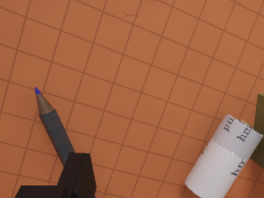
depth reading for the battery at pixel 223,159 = 18.6 cm
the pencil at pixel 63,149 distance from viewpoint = 18.7 cm
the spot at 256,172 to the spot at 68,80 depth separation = 3.1 cm
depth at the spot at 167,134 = 20.3 cm
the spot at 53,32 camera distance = 18.2 cm
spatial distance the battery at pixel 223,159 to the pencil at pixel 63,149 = 8.9 cm
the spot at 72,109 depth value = 19.2 cm
